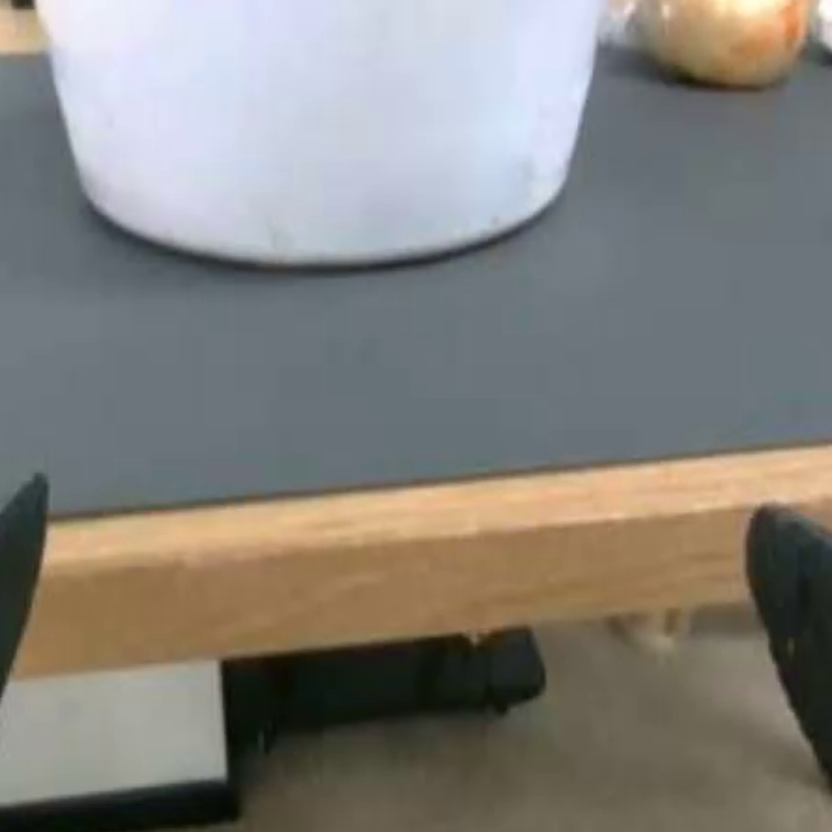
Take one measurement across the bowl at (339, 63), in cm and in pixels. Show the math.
True size ≈ 17.5 cm
Edge pixels: (49, 63), (593, 63)
Size in pixels = 593 − 49 = 544 px
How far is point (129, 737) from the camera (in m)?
1.135
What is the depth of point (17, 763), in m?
1.131
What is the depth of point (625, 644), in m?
1.377
